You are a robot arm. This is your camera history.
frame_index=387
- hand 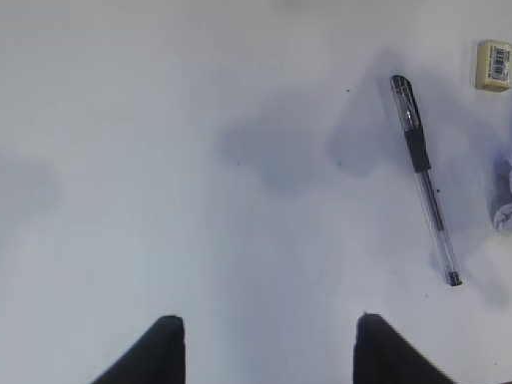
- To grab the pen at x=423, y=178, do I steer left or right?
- Right.
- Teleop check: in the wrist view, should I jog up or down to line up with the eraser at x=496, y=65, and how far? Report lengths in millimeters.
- 50 millimeters up.
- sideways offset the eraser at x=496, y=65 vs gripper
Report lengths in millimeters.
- 162 millimeters to the right.
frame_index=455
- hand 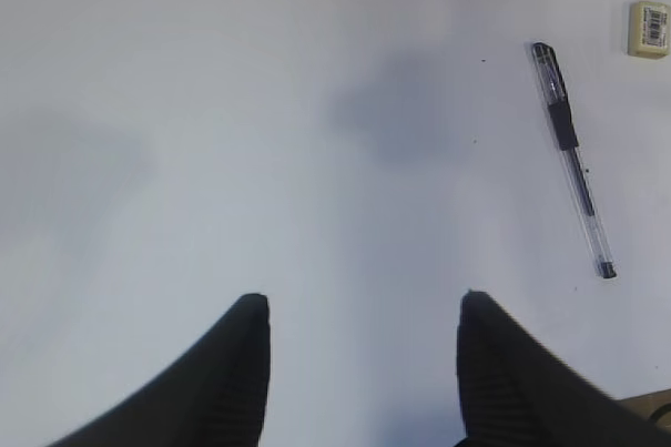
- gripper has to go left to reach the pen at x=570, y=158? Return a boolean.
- False
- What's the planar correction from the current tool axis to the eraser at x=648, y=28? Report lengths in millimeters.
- 180 millimeters to the right, then 42 millimeters up.
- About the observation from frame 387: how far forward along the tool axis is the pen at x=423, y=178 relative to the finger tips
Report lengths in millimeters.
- Approx. 232 millimeters.
